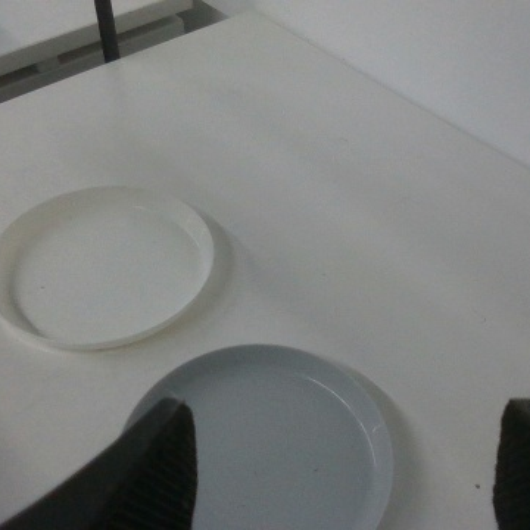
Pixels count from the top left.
(1) How far ahead of your fingertips is the grey bowl near (265, 433), counting only the way the gripper faces (metres)?
Solution: 0.315 meters.
(2) Need to know: does aligning with the grey bowl near (265, 433) require a leftward move of the jaws? (yes/no)
Solution: Yes.
